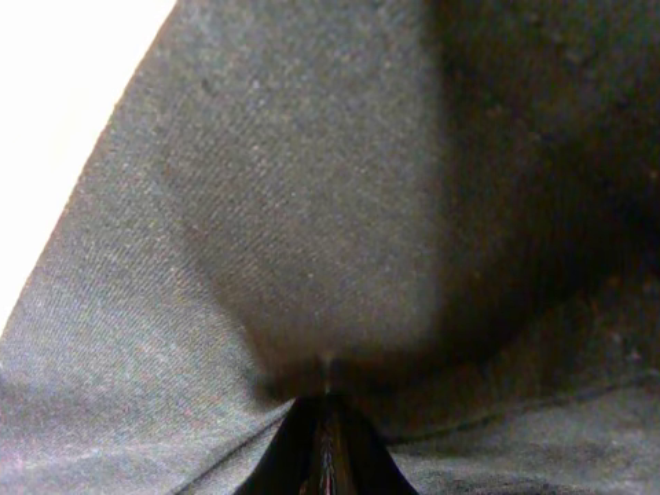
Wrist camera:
1. Between point (62, 352) and point (171, 220), which is nearer the lens?
a) point (171, 220)
b) point (62, 352)
a) point (171, 220)
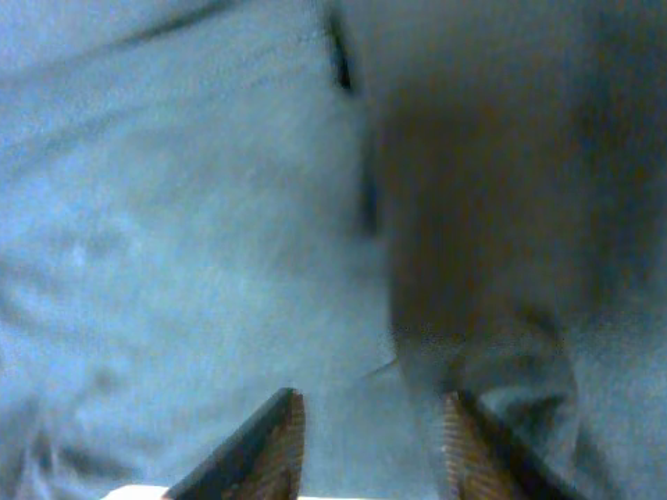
2. Between point (506, 97) and point (252, 221), which is nearer the lens?
a) point (252, 221)
b) point (506, 97)
b) point (506, 97)
